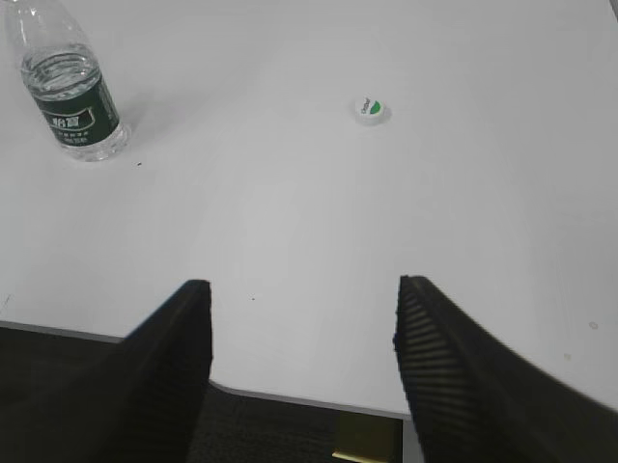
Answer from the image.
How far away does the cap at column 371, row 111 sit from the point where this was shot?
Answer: 0.493 metres.
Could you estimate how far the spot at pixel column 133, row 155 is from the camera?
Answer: 0.450 metres.
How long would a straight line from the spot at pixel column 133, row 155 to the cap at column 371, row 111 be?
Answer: 0.240 metres.
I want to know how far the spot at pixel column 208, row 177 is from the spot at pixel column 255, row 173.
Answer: 0.044 metres.
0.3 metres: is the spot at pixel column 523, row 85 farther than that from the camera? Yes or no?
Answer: Yes.
